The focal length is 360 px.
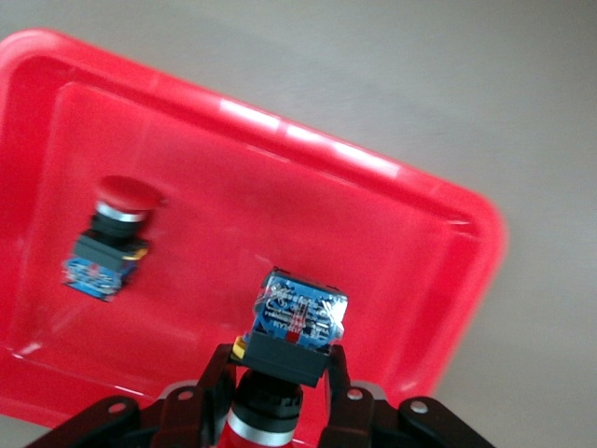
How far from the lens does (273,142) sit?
0.724ft

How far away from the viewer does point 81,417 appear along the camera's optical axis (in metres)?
0.103

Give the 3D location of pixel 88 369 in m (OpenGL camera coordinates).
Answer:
(-0.167, -0.111, -0.281)

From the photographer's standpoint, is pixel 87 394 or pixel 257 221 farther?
pixel 87 394

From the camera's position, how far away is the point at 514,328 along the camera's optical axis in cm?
27.7

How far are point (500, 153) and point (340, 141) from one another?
11.6 centimetres

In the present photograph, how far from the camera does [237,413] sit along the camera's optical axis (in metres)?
0.139

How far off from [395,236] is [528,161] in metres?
0.104

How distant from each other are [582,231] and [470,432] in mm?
231

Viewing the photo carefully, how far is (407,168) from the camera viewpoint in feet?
0.712

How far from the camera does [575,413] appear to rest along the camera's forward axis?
0.297m

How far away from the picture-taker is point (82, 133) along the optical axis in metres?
0.237

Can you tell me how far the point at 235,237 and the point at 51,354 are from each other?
0.174 meters

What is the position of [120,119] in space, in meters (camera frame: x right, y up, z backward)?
(-0.118, 0.072, -0.235)

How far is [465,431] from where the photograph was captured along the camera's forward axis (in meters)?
0.097

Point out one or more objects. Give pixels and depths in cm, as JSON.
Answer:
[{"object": "red button", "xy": [298, 322], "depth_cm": 14.1}, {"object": "red tray", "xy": [410, 242], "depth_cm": 25.8}]

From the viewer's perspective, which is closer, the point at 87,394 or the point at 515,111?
the point at 515,111

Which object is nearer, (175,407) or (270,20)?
(175,407)
